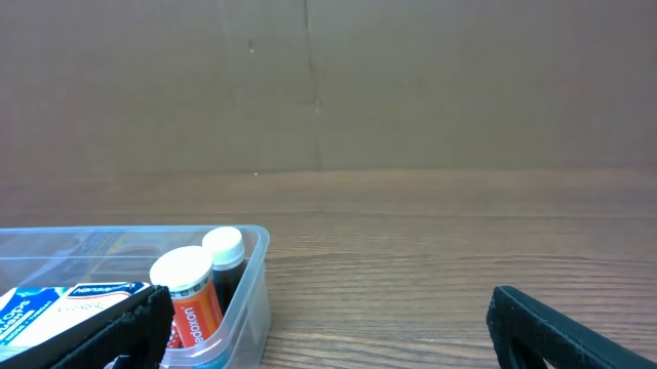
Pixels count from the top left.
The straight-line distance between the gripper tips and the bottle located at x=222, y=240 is 7in.
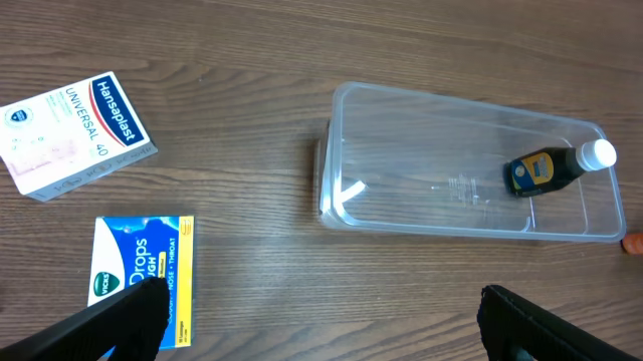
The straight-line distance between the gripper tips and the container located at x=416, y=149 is 14in.
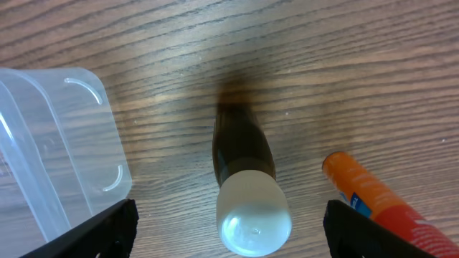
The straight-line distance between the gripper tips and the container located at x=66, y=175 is 7in.
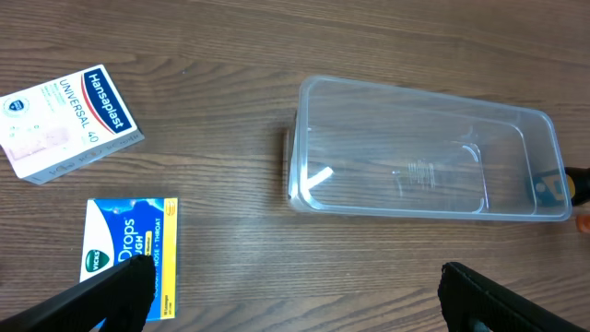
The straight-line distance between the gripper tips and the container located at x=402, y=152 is 14in.
